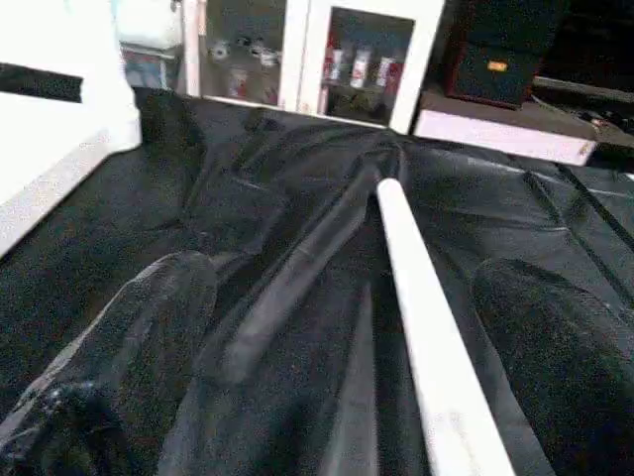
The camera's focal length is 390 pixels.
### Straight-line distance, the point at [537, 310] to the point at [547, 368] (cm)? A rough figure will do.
I get 1 cm.

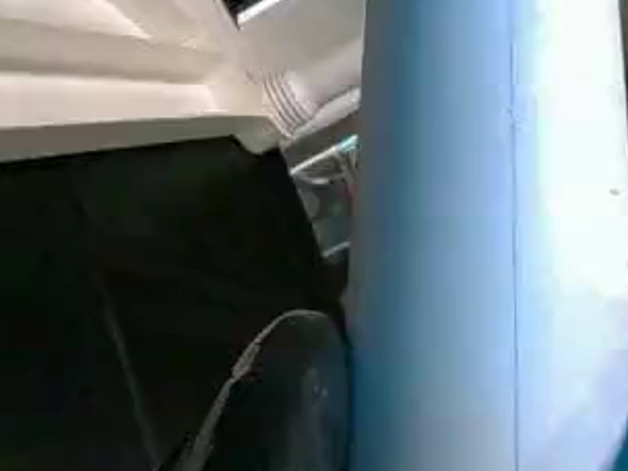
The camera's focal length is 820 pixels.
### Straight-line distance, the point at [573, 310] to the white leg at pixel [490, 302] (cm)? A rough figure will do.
I get 1 cm.

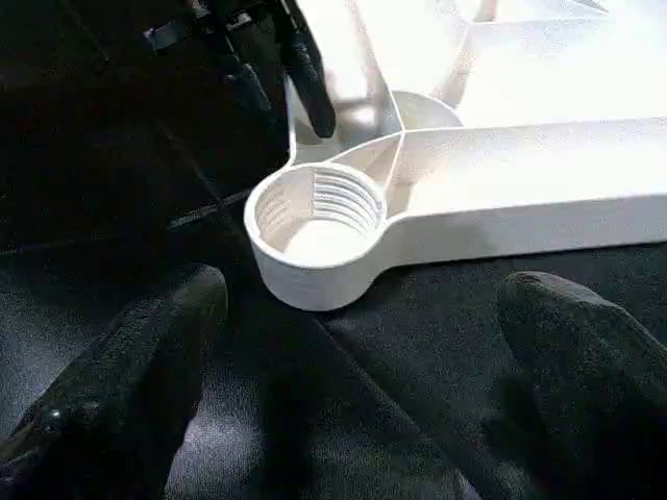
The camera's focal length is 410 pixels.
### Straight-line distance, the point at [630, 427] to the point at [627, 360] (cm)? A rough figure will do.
I get 1 cm.

